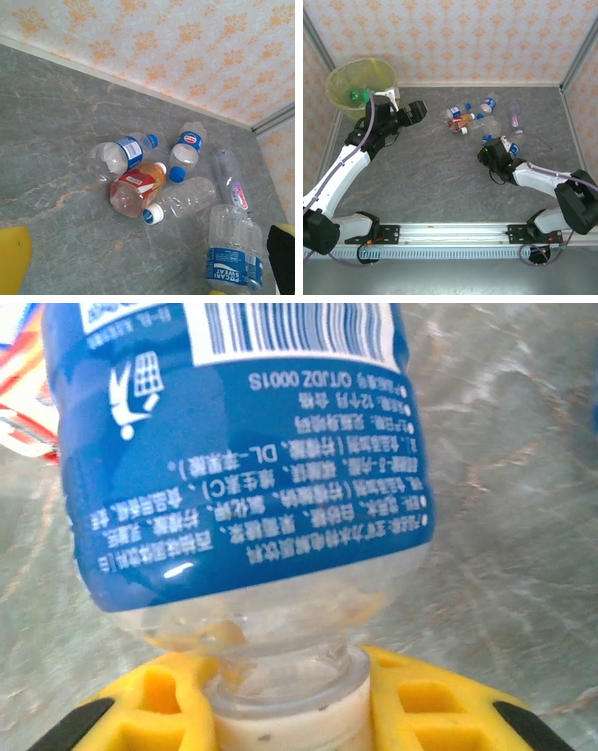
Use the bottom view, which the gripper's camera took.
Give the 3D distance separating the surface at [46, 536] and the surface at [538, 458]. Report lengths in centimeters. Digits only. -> 31.9
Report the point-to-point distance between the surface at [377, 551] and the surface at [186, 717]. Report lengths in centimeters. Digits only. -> 4.3
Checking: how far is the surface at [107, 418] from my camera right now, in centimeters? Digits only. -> 6.2
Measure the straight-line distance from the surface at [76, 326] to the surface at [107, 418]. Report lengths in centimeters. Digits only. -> 1.8
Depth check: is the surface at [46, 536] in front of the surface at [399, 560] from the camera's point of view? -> No.
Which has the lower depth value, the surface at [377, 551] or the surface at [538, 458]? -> surface at [377, 551]
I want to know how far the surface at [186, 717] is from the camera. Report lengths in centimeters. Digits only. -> 5.9
